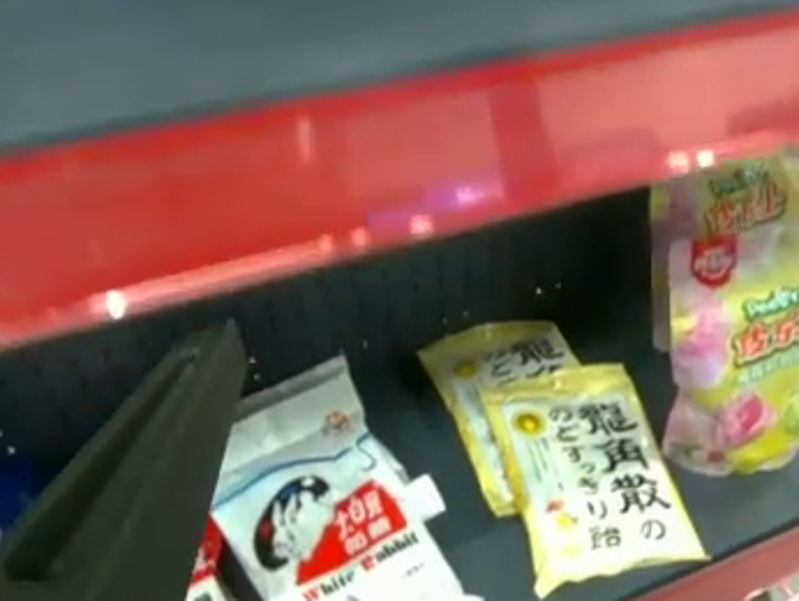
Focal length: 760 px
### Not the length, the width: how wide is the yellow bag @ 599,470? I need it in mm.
Maybe 125 mm.

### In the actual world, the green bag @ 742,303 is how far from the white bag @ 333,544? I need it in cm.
They're about 33.2 cm apart.

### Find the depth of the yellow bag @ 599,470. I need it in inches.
About 23.2 in.

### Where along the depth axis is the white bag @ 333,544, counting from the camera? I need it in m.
I'd estimate 0.524 m.

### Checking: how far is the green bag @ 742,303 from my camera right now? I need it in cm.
I'd say 53.3 cm.

